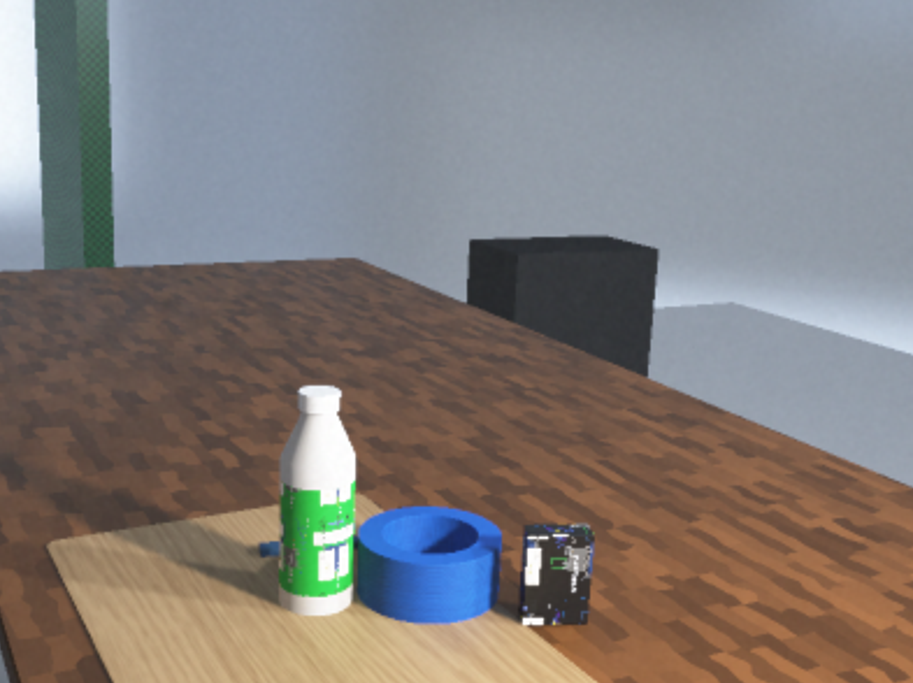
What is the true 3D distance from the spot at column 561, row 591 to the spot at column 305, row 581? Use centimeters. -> 19 cm
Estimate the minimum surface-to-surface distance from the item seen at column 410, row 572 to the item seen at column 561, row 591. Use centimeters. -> 2 cm
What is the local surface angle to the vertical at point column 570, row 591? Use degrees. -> 0 degrees
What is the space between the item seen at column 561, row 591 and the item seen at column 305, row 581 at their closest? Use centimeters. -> 13 cm
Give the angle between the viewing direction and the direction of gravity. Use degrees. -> 76 degrees
